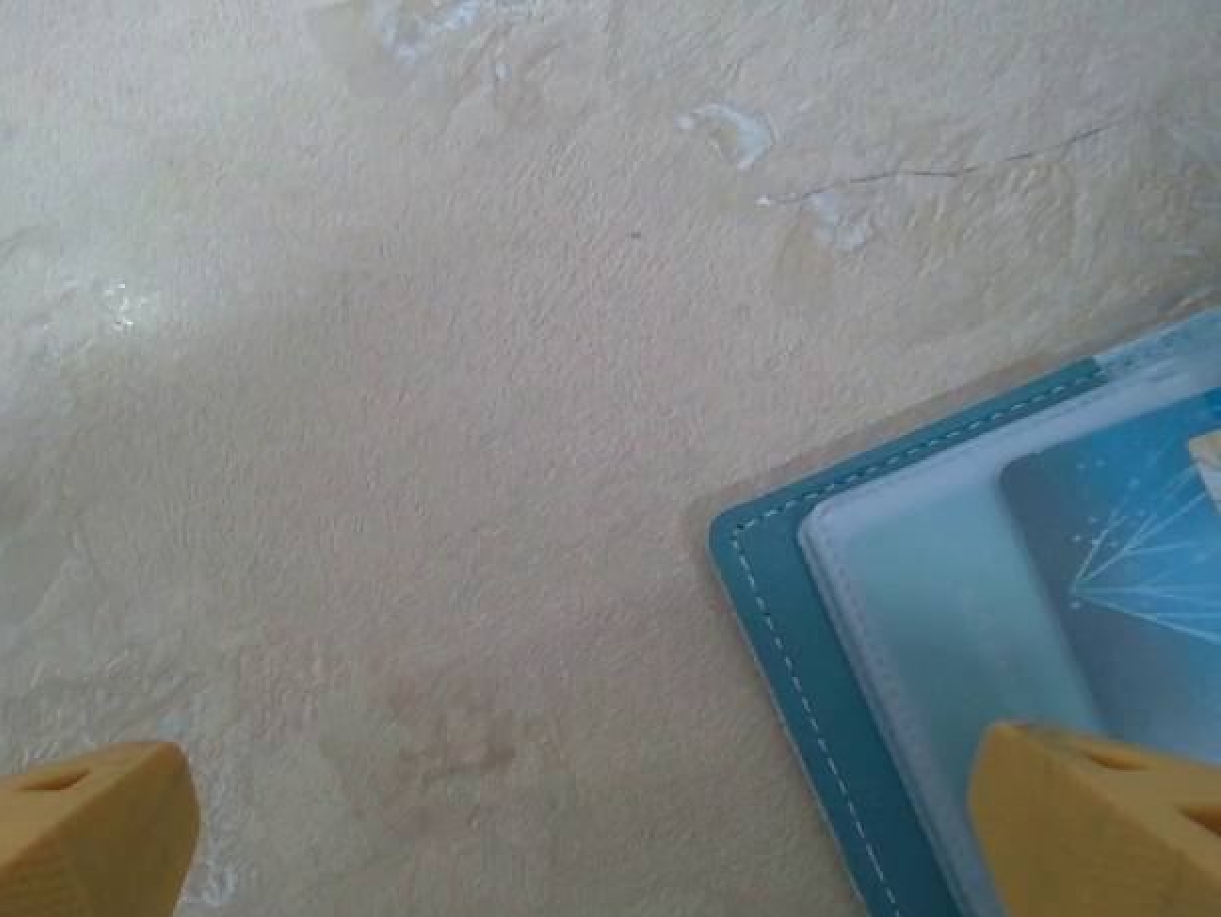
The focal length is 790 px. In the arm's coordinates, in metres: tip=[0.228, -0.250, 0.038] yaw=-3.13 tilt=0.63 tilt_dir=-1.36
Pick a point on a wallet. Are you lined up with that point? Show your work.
Wallet: pixel (1012, 563)
Going straight down, the gripper lands at: (597, 734)
Offset right in the picture ~ 0.057 m
Offset up in the picture ~ 0.025 m
Picture right, in the arm's axes = (cos(yaw), sin(yaw)) = (cos(-3.13), sin(-3.13)) = (-1.000, -0.012)
Picture up, in the arm's axes = (-sin(yaw), cos(yaw)) = (0.012, -1.000)
Move = offset right * picture right + offset up * picture up = 0.057 * (-1.000, -0.012) + 0.025 * (0.012, -1.000) = (-0.057, -0.026) m
New position = tip + move = (0.228, -0.250) + (-0.057, -0.026) = (0.171, -0.276) m
Length of the move = sqrt((-0.057)**2 + (-0.026)**2) = 0.063 m
Lined up (within 0.02 m)? 0.063 >= 0.02, so no
